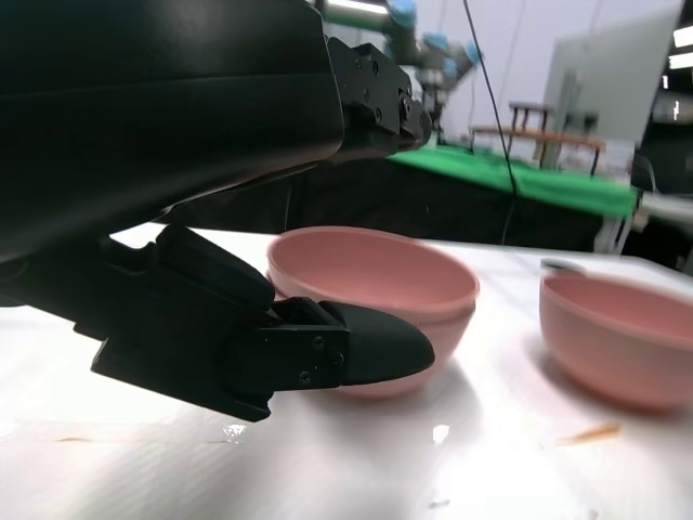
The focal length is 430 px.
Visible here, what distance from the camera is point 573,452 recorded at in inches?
8.55

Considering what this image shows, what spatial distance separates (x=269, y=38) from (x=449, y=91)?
150.4 centimetres

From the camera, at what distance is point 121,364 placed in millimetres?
81

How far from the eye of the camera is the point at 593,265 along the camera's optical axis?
2.041 feet

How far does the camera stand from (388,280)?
0.31 meters

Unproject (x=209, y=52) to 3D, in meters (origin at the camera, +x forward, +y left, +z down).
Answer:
(0.067, 0.022, -0.032)

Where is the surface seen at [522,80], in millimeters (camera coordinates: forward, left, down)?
(2246, -895, -945)

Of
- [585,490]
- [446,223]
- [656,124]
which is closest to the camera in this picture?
[585,490]

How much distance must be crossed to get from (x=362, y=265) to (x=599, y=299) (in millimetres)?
188

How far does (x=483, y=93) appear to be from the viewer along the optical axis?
84.48 inches

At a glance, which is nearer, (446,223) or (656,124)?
(446,223)

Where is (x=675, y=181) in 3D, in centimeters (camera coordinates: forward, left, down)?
(138.5, -105.2, -25.6)

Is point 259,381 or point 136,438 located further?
point 136,438

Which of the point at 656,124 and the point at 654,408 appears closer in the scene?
the point at 654,408

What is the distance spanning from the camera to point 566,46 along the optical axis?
1.62m

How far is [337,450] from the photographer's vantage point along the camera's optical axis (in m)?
0.20

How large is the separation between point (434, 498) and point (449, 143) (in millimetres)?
1271

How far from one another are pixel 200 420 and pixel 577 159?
1.40 m

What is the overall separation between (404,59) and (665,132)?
0.92 m

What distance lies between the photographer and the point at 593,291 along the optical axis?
1.086 feet

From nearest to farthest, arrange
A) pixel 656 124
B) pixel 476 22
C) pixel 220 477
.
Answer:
pixel 220 477
pixel 656 124
pixel 476 22

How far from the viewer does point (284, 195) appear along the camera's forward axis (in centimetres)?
99.0

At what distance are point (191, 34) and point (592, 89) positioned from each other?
1758mm
